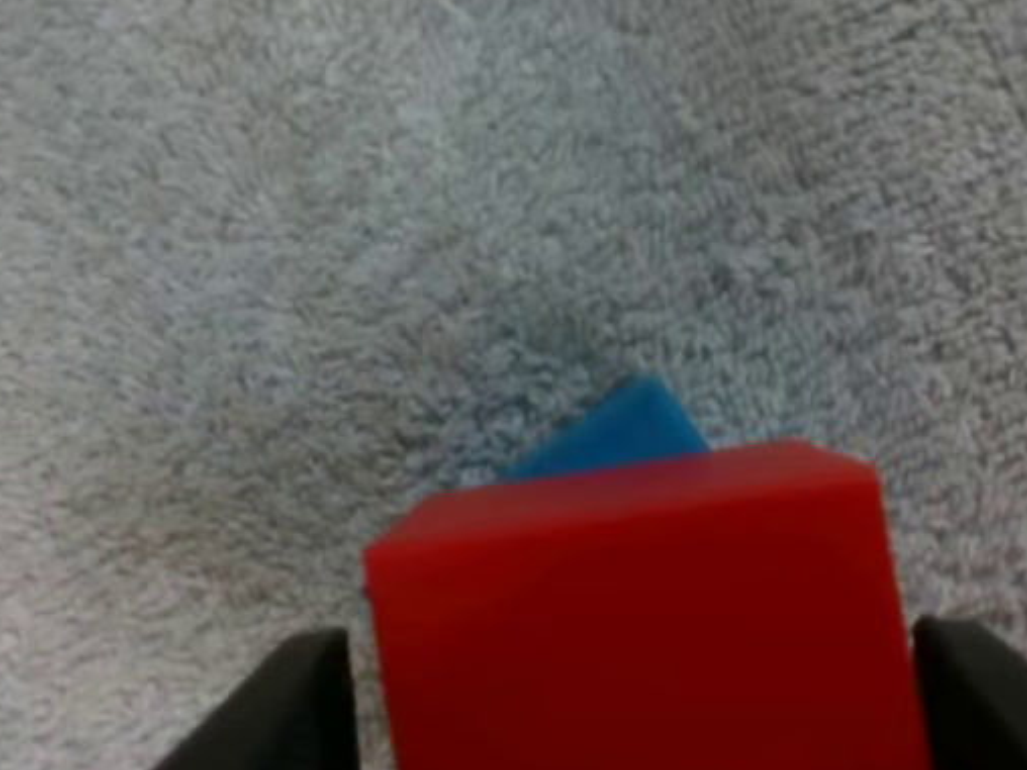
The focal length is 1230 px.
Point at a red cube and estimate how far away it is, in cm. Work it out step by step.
Location: (662, 635)
Opposite edges: (387, 695), (901, 617)
Apparent size = sqrt((901 - 387)^2 + (695 - 617)^2) = 520 px
Actual size: about 4.2 cm
Depth = focal length * actual size / apparent size = 1230 * 4.2 / 520 = 9.9 cm
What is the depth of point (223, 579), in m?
0.168
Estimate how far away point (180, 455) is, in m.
0.167
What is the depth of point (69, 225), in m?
0.166
